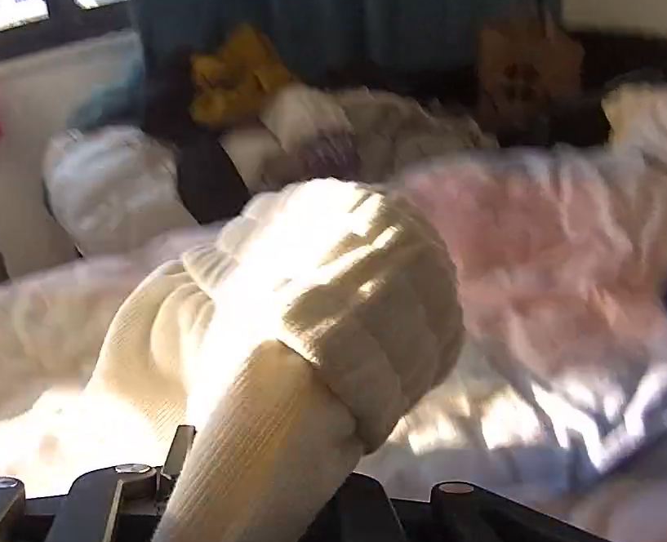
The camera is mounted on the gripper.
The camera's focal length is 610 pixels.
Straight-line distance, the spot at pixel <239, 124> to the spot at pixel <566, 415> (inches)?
34.9 in
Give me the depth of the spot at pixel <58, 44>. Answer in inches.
56.0 in
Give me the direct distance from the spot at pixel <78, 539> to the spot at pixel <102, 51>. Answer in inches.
60.4 in
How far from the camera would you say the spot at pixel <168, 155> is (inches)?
44.5 in
